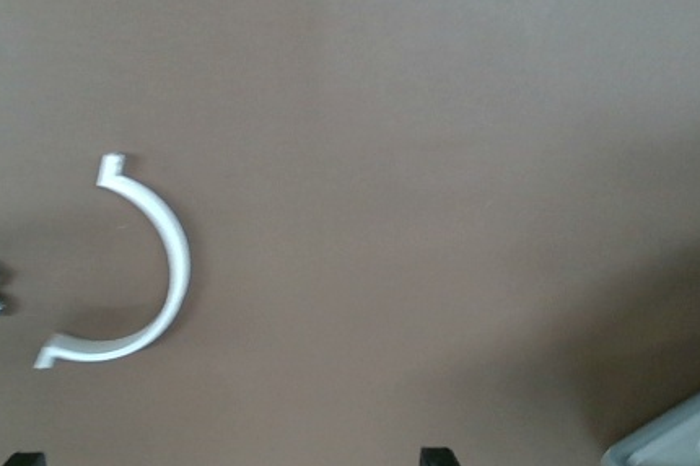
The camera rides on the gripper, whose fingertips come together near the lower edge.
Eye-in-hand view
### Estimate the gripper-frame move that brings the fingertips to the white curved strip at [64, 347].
17.3 centimeters to the left / 7.6 centimeters down / 37.2 centimeters forward

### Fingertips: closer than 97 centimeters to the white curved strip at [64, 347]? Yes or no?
Yes

